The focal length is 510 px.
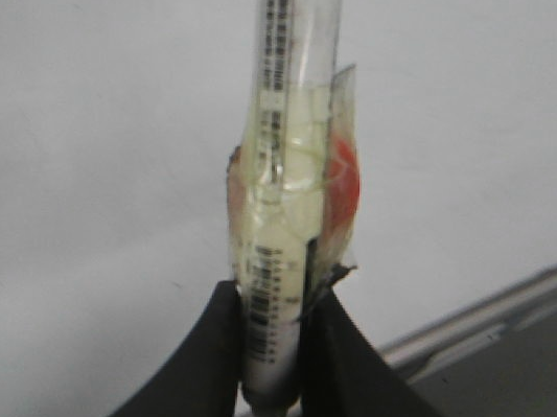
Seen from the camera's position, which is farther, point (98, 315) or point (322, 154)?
point (98, 315)

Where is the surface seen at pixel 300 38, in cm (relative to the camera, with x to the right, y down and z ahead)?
(0.4, -2.9, 8.5)

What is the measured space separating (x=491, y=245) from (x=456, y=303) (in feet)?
0.135

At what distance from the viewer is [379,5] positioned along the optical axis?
21.4cm

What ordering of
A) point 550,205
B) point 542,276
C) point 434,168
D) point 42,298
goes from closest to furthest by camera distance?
point 42,298, point 434,168, point 550,205, point 542,276

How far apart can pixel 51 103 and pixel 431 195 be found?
18.4cm

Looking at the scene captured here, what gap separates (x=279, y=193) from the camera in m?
0.094

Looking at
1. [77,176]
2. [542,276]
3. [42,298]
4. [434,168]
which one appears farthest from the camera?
[542,276]

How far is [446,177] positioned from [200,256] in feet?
0.430

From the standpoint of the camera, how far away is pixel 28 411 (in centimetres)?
25.6

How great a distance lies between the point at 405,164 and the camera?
0.255m

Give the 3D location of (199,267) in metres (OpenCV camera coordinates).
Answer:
(-0.038, 0.028, 0.247)

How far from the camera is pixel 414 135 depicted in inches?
9.79

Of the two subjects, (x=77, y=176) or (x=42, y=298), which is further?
(x=42, y=298)

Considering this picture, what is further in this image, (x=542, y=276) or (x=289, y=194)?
(x=542, y=276)

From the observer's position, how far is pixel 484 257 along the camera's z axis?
0.983 ft

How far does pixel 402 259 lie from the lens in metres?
0.282

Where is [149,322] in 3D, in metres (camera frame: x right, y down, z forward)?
(-0.062, 0.055, 0.253)

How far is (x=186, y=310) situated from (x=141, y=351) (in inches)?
1.19

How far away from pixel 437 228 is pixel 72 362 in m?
0.195

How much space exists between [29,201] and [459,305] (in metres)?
0.240

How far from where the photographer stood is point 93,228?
0.223m

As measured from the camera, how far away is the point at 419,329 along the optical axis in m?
0.312
